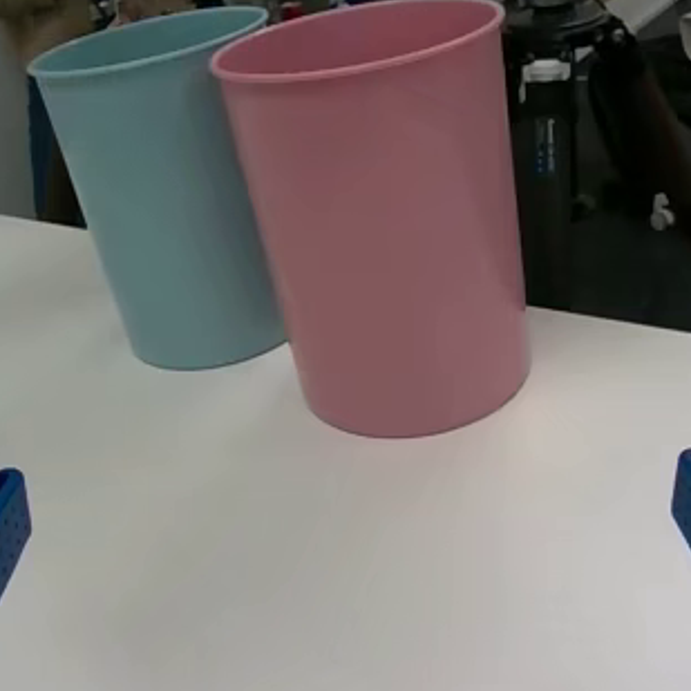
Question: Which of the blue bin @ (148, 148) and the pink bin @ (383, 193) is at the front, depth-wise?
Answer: The pink bin

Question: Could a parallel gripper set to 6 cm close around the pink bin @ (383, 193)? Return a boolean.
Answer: False

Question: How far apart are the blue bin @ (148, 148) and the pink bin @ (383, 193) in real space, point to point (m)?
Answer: Around 0.174 m

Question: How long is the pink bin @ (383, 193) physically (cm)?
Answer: Around 26.1 cm

